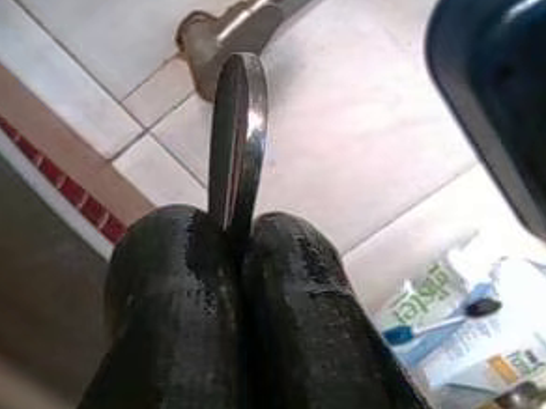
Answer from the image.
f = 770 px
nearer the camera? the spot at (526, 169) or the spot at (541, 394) The spot at (526, 169).
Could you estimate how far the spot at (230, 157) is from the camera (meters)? 0.092 m from the camera.
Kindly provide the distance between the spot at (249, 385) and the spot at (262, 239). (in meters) Close to 0.023 m.
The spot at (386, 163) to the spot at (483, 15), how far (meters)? Close to 0.132 m.
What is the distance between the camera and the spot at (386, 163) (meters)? Approximately 0.575 m.
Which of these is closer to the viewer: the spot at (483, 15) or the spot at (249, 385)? The spot at (249, 385), I think.
